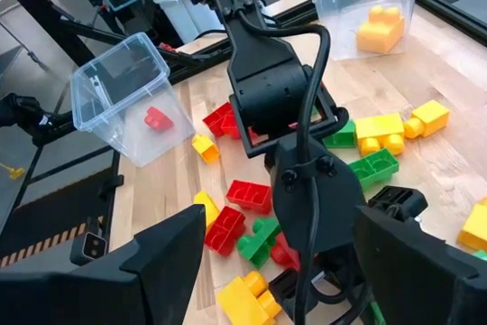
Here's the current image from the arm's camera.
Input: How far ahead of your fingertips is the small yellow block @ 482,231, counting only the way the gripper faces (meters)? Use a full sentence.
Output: The forward offset of the small yellow block @ 482,231 from the gripper's fingertips along the gripper's pointing direction is 0.162 meters.
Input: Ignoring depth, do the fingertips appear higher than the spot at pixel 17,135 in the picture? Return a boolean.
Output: False.
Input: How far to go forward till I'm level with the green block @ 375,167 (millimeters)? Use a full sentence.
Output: Looking down the gripper's axis, the fingertips are behind the green block @ 375,167 by 268 millimeters.
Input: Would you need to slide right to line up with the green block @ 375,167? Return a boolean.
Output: True
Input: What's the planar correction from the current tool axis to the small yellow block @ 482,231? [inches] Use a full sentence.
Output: To line the gripper up with the small yellow block @ 482,231 in its own frame, it should move 9.0 inches to the right and 4.6 inches down.
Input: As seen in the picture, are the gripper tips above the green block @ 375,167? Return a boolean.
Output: False.
